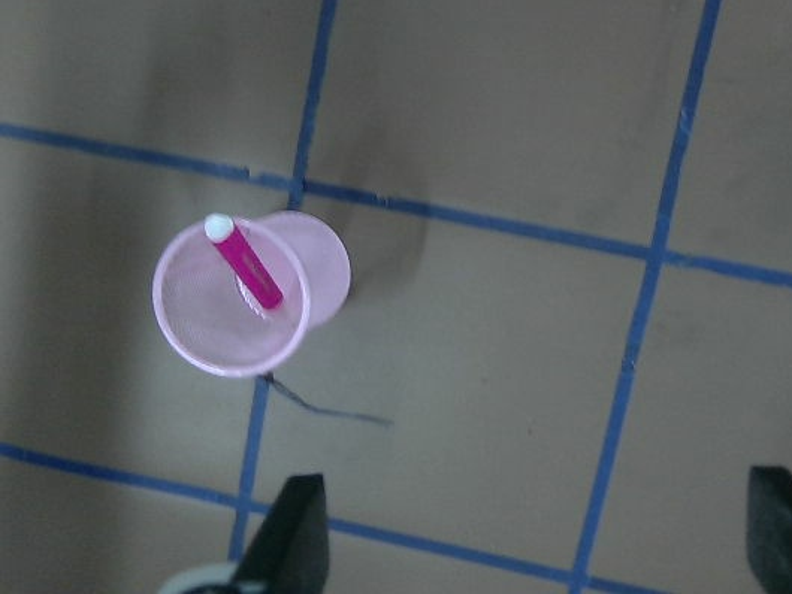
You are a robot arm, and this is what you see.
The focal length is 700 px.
What's the approach-axis offset to the pink pen from the fingertips?
about 20.5 centimetres
How much higher or lower than the tool line is the pink pen, as seen by the wrist camera?
3.6 centimetres up
The gripper must shift which way to line up with the pink pen, left or right?
left
